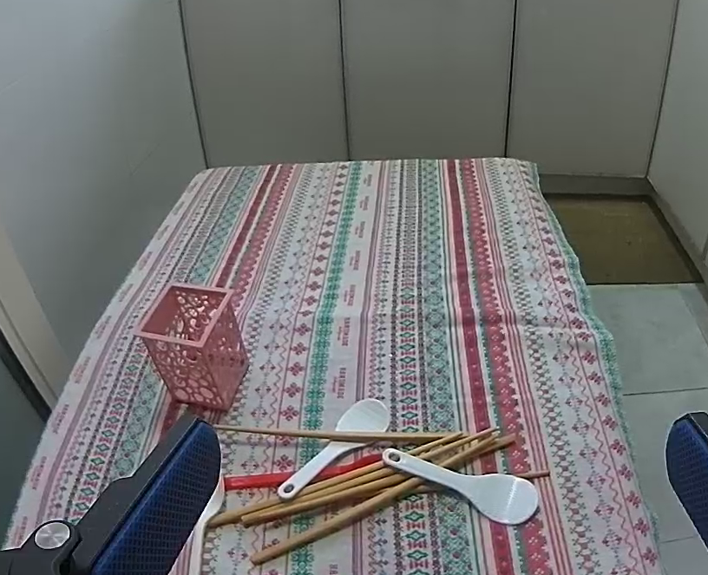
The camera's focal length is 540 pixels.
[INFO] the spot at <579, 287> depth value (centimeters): 63.0
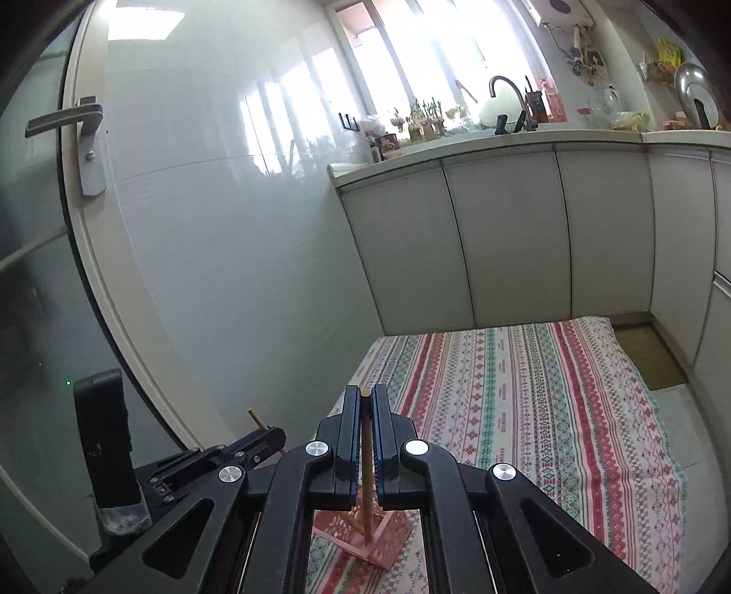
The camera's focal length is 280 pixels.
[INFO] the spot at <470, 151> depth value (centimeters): 76.5
